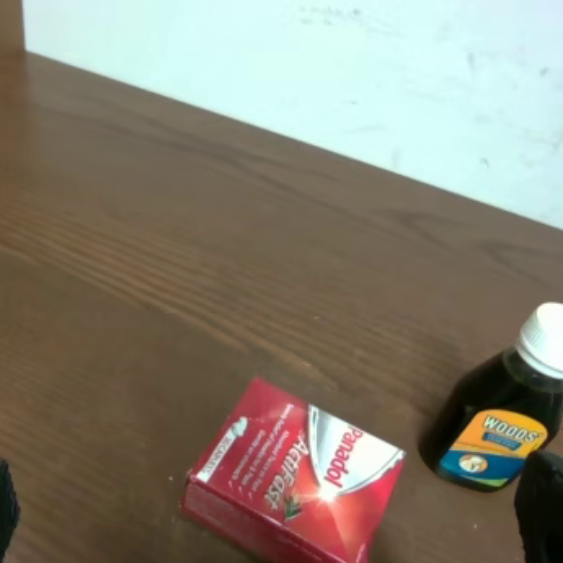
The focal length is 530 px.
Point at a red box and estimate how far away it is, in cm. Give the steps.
Pixel: (291, 478)
Endpoints: (213, 444), (376, 527)
Size in pixels = √((376 - 213)² + (527 - 444)²) = 183 px
Real size ≈ 8.1 cm
Depth = focal length · real size / size in pixels = 530 · 8.1 / 183 = 23.5 cm
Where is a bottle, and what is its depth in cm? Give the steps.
Pixel: (498, 423)
Endpoints: (480, 366), (555, 435)
Size in pixels = √((555 - 480)² + (435 - 366)²) = 102 px
Real size ≈ 4.8 cm
Depth = focal length · real size / size in pixels = 530 · 4.8 / 102 = 24.9 cm
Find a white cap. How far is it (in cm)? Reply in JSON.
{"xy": [560, 340], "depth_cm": 23.1}
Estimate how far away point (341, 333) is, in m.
0.374
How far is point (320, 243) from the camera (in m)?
0.461
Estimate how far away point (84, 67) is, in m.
0.677
